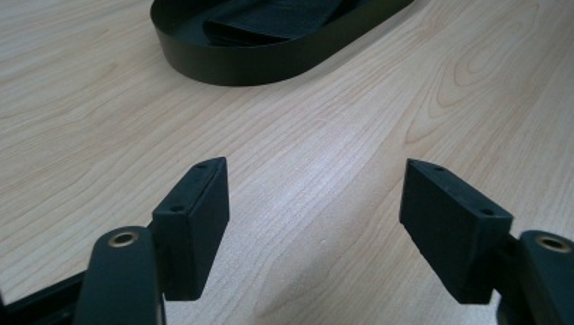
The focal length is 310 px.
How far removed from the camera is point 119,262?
59mm

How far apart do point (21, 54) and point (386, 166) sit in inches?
12.38

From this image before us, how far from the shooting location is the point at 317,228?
15.2 cm

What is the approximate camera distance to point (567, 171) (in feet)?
0.559

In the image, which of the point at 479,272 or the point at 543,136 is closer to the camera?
the point at 479,272

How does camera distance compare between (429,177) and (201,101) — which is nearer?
(429,177)

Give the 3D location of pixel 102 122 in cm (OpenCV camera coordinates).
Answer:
(-12.5, -2.7, 20.6)

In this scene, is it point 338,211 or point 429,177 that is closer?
point 429,177

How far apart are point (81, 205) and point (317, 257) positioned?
128mm

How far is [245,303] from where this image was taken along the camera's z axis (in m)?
0.130

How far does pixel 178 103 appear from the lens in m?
0.216

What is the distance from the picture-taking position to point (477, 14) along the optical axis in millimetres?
291

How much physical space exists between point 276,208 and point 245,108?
84 mm

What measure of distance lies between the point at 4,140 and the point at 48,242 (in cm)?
9.6

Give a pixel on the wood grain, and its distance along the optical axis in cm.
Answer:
[325, 184], 16.9 cm

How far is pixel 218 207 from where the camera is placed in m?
0.092

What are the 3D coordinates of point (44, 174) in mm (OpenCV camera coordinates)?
(-142, 7, 177)

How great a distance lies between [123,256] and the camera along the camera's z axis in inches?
2.38
